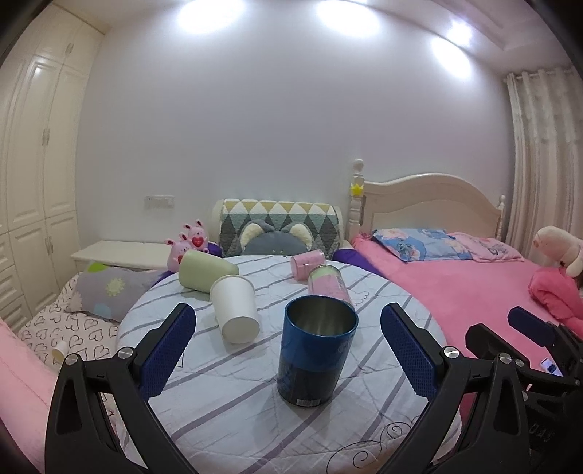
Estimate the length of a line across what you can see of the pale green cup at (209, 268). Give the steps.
True size ≈ 7.3 cm
Edge pixels: (203, 292), (213, 255)
Size in pixels = √((213 - 203)² + (292 - 255)²) = 38 px
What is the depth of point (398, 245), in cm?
113.8
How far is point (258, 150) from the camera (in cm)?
128.1
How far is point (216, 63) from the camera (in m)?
1.080
